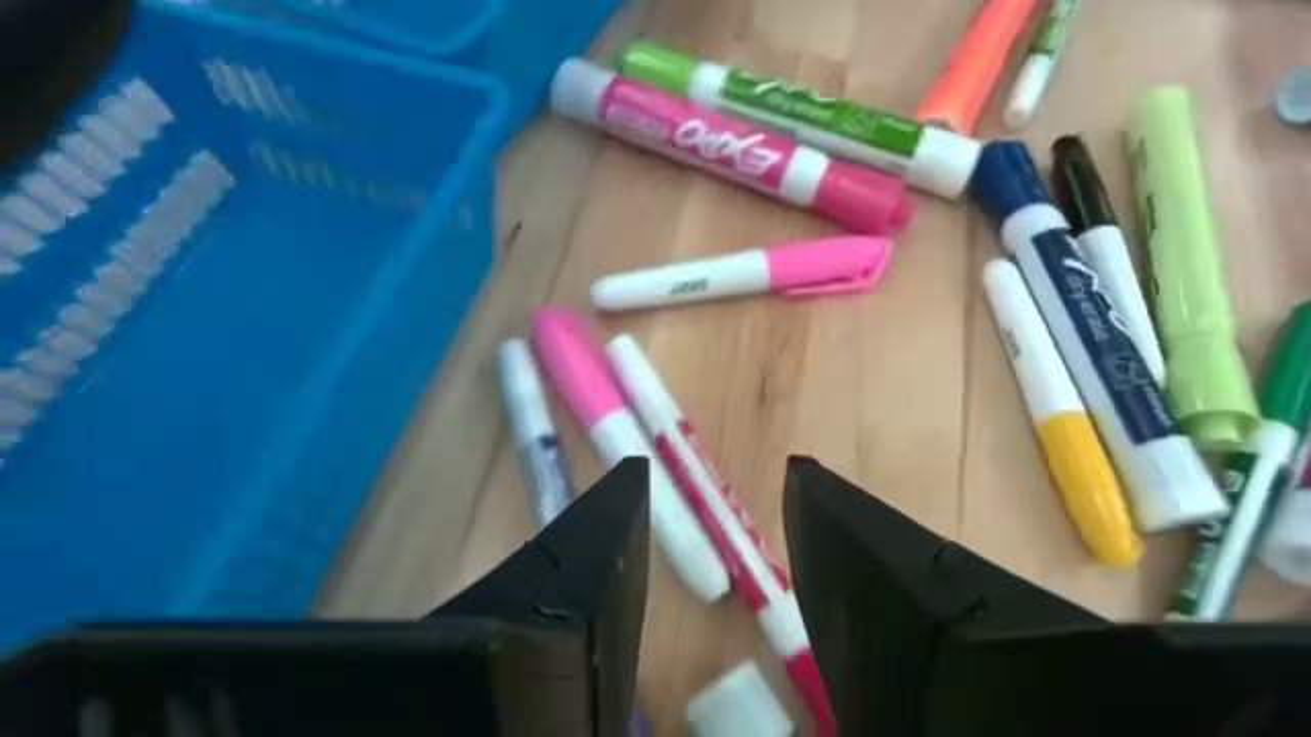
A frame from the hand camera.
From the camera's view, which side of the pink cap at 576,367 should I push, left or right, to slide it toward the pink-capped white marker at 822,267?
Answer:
Left
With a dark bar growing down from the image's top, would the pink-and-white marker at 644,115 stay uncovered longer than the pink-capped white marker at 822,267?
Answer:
No
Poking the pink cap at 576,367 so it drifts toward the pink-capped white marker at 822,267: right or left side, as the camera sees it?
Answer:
Left
